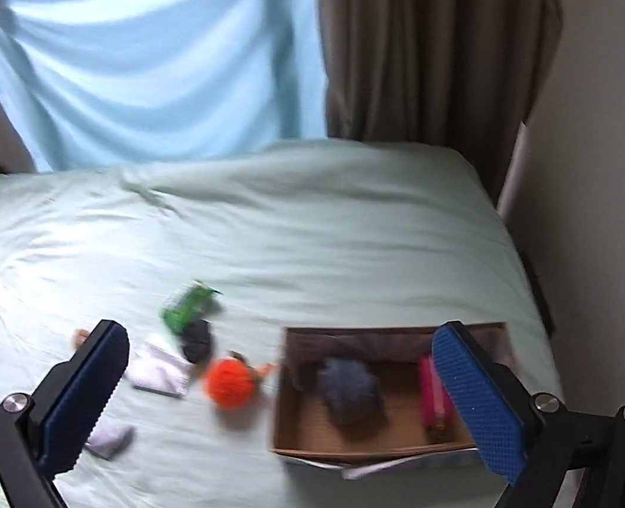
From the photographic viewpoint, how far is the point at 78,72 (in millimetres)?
867

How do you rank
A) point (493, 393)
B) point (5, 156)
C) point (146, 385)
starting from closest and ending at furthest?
point (493, 393) → point (146, 385) → point (5, 156)

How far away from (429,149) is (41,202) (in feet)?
3.47

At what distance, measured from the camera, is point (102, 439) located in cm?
44.4

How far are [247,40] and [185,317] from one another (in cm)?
75.4

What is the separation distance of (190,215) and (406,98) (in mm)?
583

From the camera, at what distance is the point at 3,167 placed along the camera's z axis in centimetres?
93.0

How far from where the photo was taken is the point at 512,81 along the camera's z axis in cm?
71.7

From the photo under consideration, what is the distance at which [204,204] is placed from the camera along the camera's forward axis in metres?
0.77

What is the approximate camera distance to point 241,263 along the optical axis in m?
0.67

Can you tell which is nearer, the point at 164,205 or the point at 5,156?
the point at 164,205

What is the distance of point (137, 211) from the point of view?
30.64 inches

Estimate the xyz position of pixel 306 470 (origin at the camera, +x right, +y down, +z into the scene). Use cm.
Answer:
(-0.1, 29.5, 43.1)

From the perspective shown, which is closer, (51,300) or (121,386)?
(121,386)

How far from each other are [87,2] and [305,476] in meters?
1.24

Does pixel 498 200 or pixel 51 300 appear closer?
pixel 51 300

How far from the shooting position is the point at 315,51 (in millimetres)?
904

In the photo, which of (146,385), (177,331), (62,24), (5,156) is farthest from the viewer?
(5,156)

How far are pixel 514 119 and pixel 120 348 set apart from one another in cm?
95.0

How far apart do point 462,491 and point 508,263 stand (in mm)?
413

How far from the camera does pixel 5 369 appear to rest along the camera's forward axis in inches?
19.58

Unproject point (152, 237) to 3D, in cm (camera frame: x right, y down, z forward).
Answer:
(-34.2, -3.2, 72.5)

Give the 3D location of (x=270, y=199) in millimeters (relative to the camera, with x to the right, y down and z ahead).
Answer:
(-89, -116, 761)
